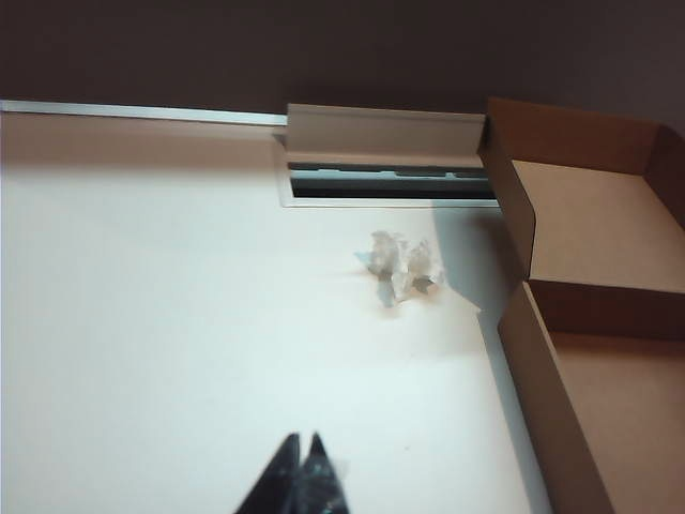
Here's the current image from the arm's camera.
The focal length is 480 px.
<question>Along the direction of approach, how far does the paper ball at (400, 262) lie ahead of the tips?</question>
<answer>About 32.4 cm.</answer>
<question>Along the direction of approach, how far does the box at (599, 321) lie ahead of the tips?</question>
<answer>About 28.7 cm.</answer>
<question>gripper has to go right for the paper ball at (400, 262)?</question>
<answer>Yes.</answer>
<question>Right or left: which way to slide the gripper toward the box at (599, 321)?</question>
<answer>Right, that's it.</answer>
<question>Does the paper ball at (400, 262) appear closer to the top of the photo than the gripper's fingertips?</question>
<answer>Yes.</answer>
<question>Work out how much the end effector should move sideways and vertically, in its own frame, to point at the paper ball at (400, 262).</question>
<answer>It's 5.2 cm right and 14.1 cm down in the gripper's frame.</answer>
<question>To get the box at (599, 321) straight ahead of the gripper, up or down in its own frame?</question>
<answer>To aim directly at the box at (599, 321), the end effector must shift, in its own frame, down.</answer>
